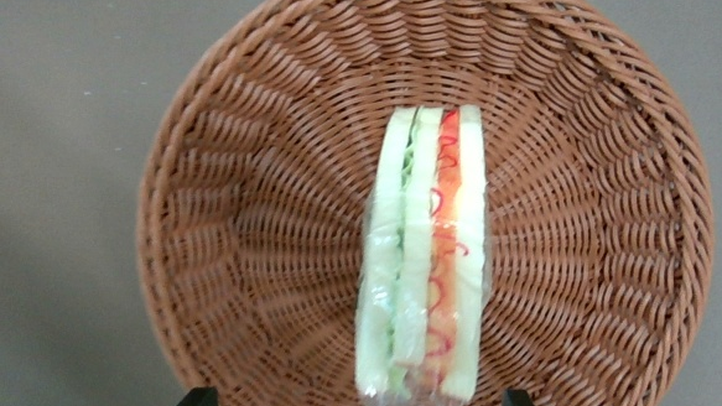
Question: If a hook dragged the wicker basket near (248,249) horizontally until it reached the nearer side edge of the picture, would it move right or left?
Options: right | left
Answer: left

Question: To centre the wicker basket near (248,249) by trimming the frame, which side should I trim, left or right?
Options: right | left
Answer: right

